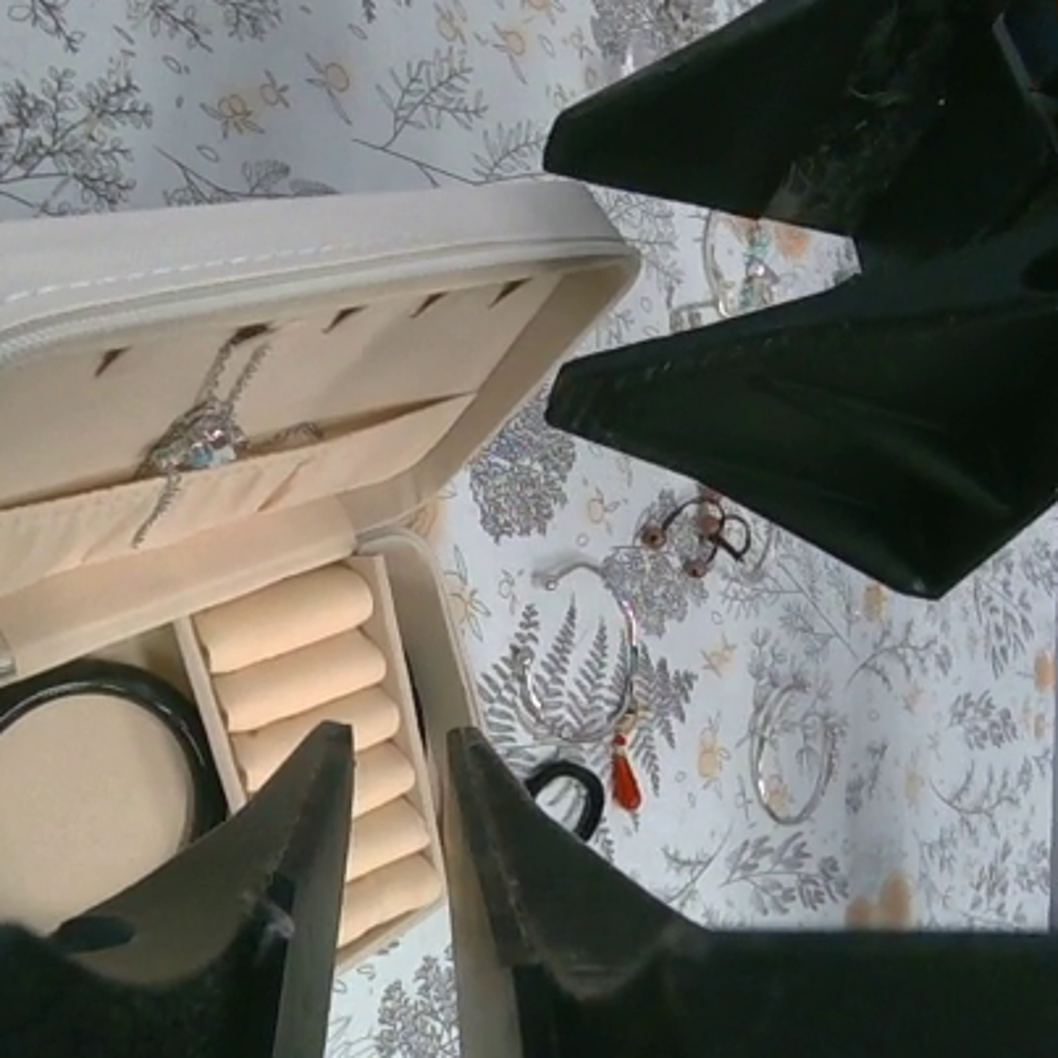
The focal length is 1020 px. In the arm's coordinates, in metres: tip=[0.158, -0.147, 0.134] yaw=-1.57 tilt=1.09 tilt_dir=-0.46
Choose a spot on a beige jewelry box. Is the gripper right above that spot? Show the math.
Beige jewelry box: pixel (22, 531)
Spot straight below the gripper: (61, 722)
Gap right in the picture ≈ -0.025 m
Gap up in the picture ≈ 0.039 m
Picture right, in the arm's axes = (cos(yaw), sin(yaw)) = (cos(-1.57), sin(-1.57)) = (0.001, -1.000)
Picture up, in the arm's axes = (-sin(yaw), cos(yaw)) = (1.000, 0.001)
Move = gap right × picture right + gap up × picture up = -0.025 × (0.001, -1.000) + 0.039 × (1.000, 0.001) = (0.039, 0.025) m
Goal = tip + move = (0.158, -0.147) + (0.039, 0.025) = (0.197, -0.122) m
Distance to move = √(0.039² + 0.025²) = 0.046 m
Lined up (within 0.02 m)? 0.046 ≥ 0.02, so no
